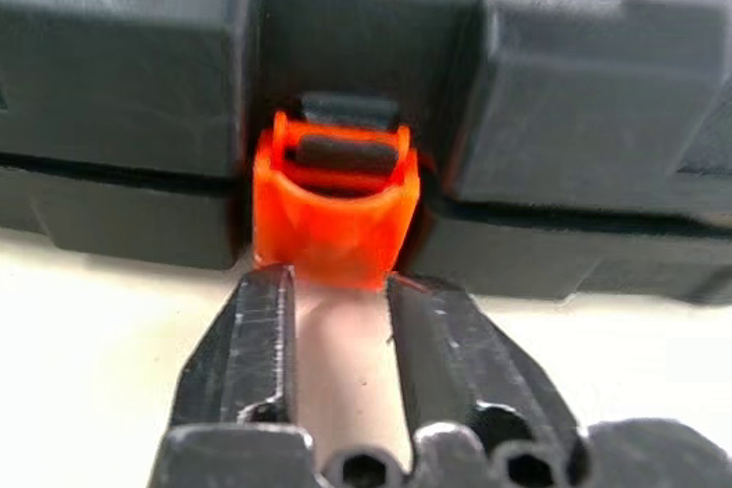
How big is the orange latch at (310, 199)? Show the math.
Real size ≈ 2.6 cm
Edge pixels: (254, 193), (412, 211)
Size in pixels = √((412 − 254)² + (211 − 193)²) = 159 px
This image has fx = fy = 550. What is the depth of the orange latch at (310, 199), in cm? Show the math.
Distance = focal length × real size ÷ size in pixels = 550 × 2.6 ÷ 159 = 9.0 cm
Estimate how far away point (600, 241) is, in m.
0.098
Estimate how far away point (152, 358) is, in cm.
11.3
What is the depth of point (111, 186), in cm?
9.5
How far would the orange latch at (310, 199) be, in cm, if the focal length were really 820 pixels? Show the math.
Distance = focal length × real size ÷ size in pixels = 820 × 2.6 ÷ 159 = 13.4 cm
